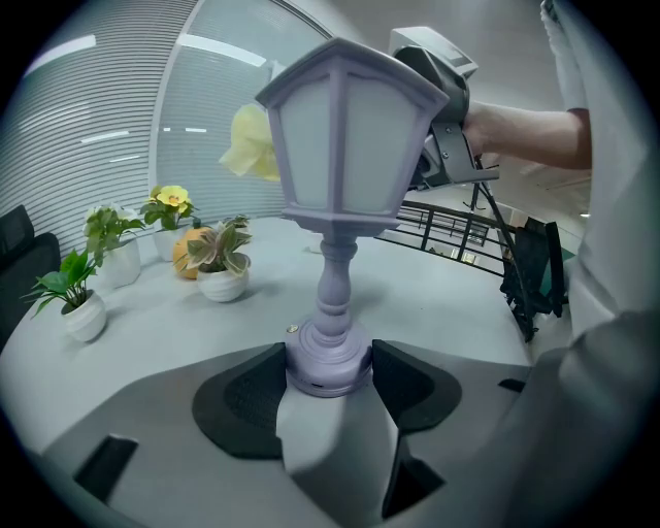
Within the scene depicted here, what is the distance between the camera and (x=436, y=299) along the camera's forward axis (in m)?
0.204

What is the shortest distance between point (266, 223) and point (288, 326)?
0.656 meters

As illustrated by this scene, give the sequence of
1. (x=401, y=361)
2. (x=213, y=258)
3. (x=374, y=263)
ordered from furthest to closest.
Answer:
(x=374, y=263) → (x=213, y=258) → (x=401, y=361)

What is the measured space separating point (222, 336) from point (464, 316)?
28.8cm

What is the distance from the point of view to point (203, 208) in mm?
586

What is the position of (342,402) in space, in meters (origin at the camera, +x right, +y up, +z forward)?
(0.008, -0.092, 0.083)

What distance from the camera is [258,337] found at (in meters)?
0.127

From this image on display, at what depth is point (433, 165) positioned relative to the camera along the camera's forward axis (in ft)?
0.321

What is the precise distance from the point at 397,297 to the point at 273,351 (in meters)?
0.180

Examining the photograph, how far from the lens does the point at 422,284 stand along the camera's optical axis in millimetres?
250

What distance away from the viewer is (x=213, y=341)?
112mm

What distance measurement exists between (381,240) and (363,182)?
50.8 centimetres

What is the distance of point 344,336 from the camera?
0.101 m

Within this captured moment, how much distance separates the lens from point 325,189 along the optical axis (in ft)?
0.163

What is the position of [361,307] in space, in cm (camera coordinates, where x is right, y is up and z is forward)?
(3.7, -5.2, 18.1)

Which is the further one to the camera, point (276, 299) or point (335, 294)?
point (276, 299)

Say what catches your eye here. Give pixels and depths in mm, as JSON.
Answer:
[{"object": "lavender lamp", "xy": [347, 134], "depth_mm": 38}]

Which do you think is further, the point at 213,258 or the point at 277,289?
the point at 277,289
